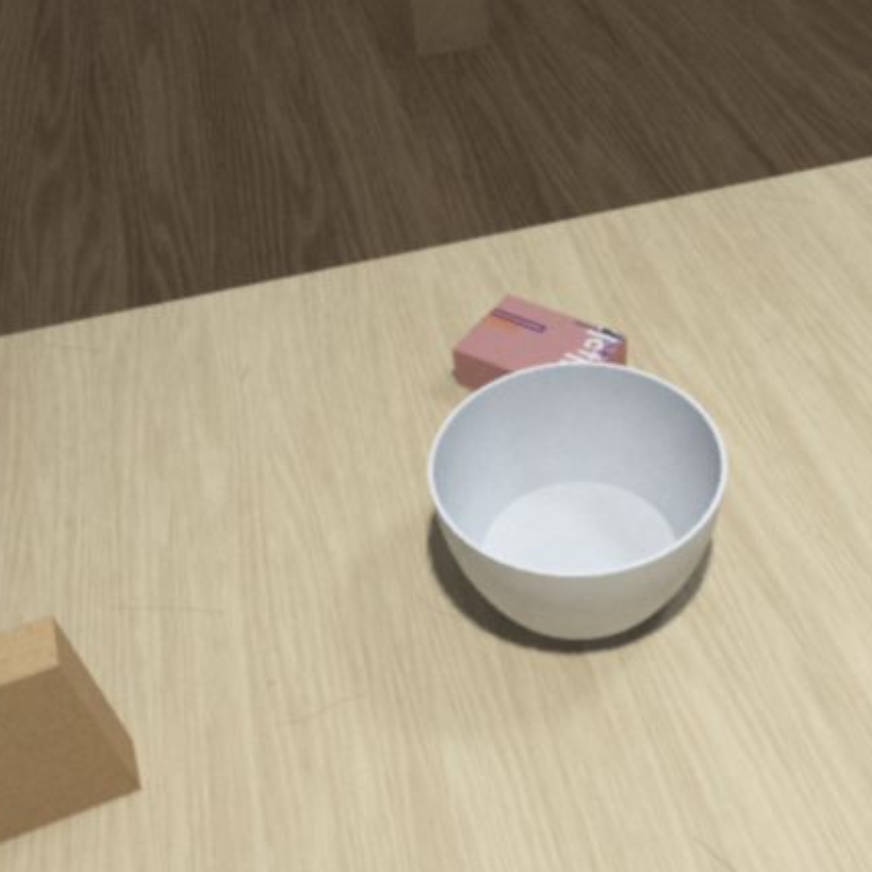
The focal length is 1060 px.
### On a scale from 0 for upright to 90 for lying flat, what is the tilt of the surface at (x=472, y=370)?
0 degrees

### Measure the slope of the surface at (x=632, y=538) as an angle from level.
0 degrees

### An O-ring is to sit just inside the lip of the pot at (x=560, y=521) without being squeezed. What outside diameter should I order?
9.7 centimeters

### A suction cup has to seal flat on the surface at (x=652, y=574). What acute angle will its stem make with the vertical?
86 degrees

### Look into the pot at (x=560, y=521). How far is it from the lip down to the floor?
5.0 centimeters

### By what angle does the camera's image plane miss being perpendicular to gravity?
46 degrees

